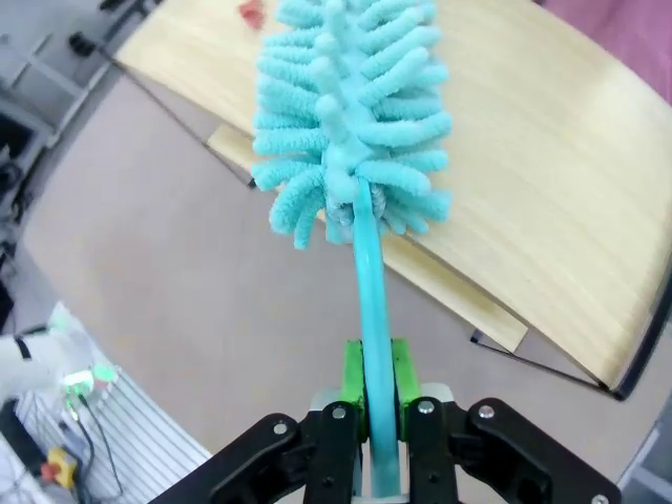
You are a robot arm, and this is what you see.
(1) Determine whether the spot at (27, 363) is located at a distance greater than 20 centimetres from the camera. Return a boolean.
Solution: True
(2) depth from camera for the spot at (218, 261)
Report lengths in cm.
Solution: 53.7 centimetres
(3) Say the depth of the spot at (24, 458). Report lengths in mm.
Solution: 621 millimetres
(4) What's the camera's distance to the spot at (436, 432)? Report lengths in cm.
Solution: 9.3 centimetres
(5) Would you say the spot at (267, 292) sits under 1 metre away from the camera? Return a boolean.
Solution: True
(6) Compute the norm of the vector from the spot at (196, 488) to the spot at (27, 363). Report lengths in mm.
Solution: 663 millimetres
